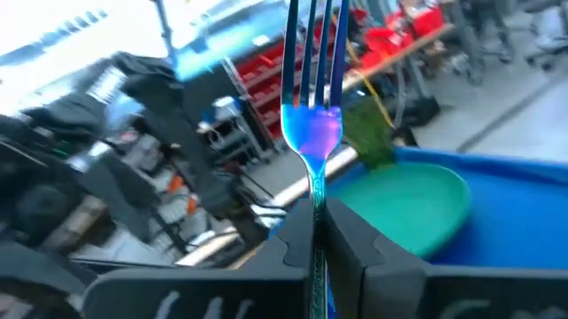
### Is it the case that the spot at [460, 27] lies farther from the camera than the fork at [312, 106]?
Yes.

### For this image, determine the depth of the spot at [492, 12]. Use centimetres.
295.0 cm.

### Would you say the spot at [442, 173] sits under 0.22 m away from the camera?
No.

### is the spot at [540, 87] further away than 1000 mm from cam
Yes.

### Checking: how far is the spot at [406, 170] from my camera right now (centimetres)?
50.9 cm.

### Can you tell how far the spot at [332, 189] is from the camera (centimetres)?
61.8 cm.

